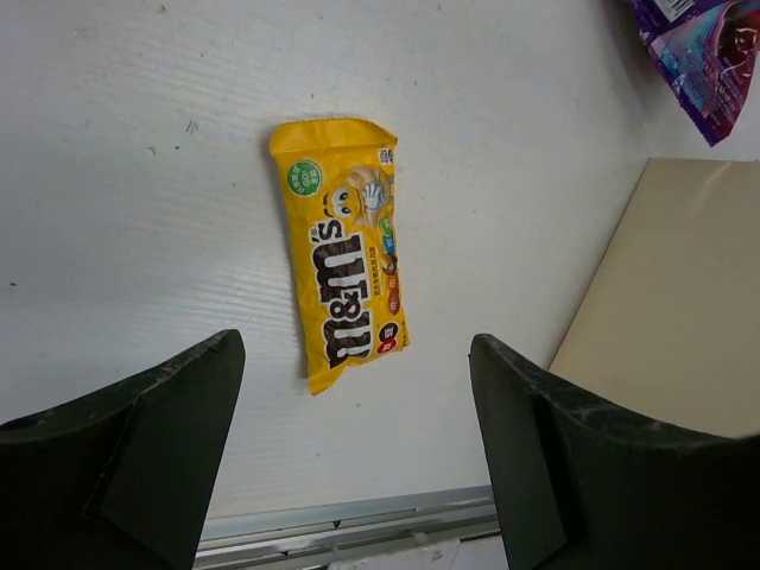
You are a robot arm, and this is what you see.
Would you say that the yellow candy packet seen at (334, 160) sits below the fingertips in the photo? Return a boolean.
False
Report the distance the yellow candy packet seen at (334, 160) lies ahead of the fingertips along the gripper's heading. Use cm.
10.3
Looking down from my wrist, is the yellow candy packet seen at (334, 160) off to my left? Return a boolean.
True
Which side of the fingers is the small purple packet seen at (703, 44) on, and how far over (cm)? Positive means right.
+19.6
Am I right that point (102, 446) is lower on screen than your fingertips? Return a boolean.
True
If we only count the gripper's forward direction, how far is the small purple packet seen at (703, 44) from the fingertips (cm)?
19.8
